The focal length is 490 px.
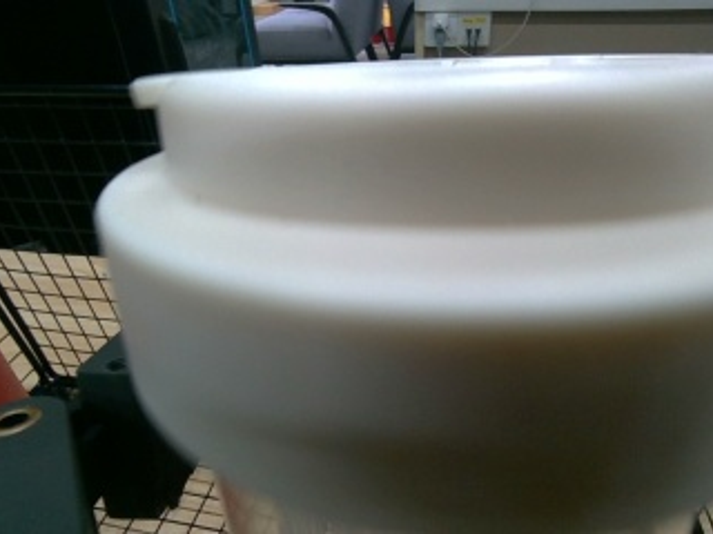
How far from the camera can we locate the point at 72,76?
1.117 meters

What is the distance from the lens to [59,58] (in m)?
1.099

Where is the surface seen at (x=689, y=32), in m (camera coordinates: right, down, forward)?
(0.798, -0.563, 1.103)

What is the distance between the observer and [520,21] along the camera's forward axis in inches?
45.87

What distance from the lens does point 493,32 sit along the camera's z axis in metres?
1.191

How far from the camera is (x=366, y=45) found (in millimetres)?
2999

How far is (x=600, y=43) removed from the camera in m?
1.155

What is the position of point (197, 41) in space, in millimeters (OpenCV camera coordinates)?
(-427, -611, 1329)

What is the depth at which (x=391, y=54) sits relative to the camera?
321.8 centimetres

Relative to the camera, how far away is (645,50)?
1.143 metres
